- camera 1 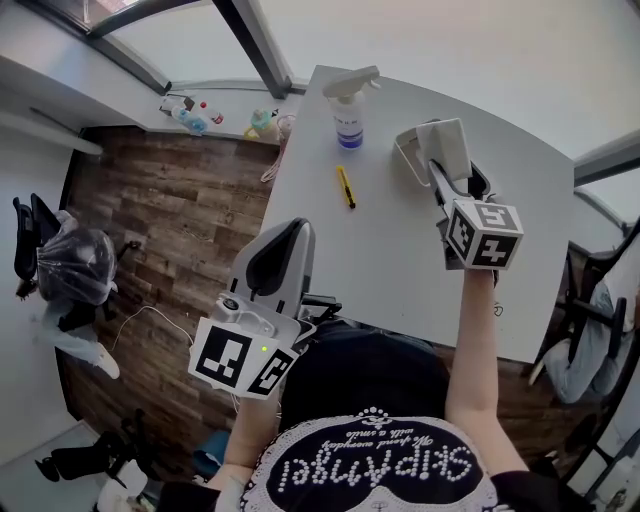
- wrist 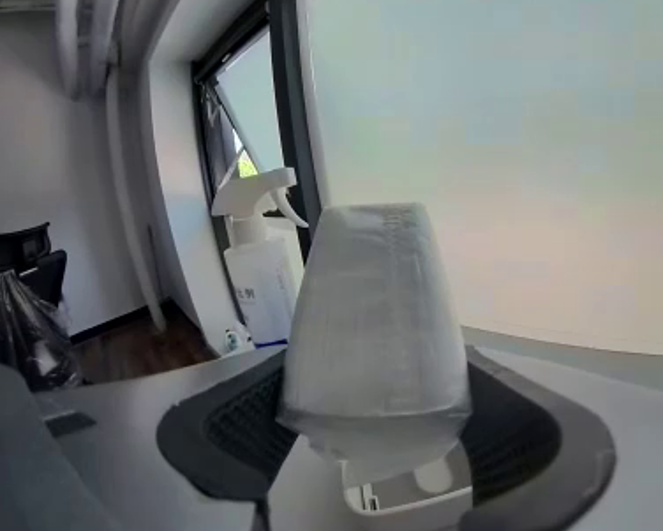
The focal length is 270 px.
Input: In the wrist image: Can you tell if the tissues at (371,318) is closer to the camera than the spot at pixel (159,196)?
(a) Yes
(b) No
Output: (a)
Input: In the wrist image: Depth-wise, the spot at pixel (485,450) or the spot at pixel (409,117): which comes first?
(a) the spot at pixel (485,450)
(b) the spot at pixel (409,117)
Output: (a)
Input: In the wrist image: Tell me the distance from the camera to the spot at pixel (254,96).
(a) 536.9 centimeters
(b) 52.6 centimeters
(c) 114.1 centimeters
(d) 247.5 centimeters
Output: (c)
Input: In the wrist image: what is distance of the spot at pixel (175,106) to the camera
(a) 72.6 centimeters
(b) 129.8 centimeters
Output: (b)
